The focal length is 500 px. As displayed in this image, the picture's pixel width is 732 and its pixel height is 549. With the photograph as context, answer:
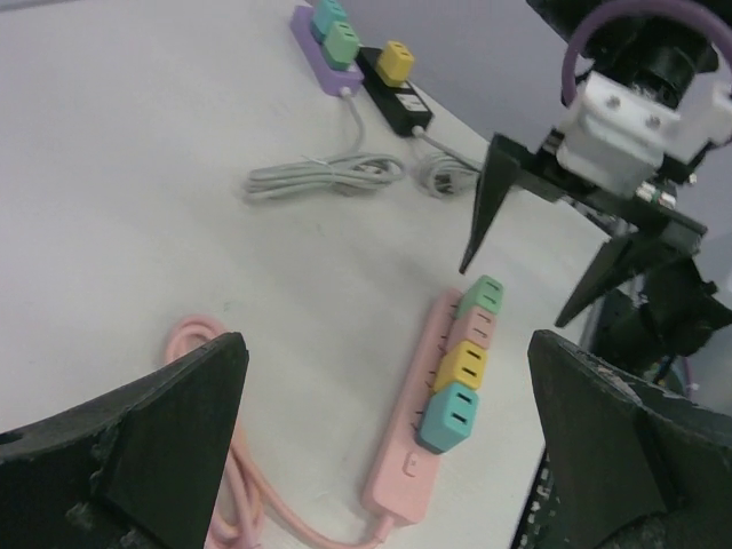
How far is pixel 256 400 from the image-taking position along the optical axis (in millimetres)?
387

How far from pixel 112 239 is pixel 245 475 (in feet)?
0.735

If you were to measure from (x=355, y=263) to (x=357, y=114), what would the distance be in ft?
0.816

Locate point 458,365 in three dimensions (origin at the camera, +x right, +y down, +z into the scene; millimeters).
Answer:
(73, 71, 386)

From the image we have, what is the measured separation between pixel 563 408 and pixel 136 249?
1.292 ft

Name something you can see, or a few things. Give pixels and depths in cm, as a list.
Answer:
- strip [410, 458]: 37.3 cm

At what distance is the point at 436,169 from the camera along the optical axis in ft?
1.999

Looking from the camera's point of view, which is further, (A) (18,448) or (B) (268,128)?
(B) (268,128)

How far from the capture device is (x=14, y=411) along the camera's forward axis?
1.066ft

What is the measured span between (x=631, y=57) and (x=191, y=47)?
51.3 cm

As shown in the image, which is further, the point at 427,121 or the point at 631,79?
the point at 427,121

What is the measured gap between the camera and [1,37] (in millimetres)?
503

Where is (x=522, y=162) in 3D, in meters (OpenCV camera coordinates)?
(0.091, -0.065, 0.283)

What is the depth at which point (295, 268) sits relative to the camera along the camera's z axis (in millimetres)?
475

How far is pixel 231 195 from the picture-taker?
0.498 m

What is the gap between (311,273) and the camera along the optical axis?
18.88 inches

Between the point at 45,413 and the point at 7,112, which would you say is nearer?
the point at 45,413

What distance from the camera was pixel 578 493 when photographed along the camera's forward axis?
0.106 metres
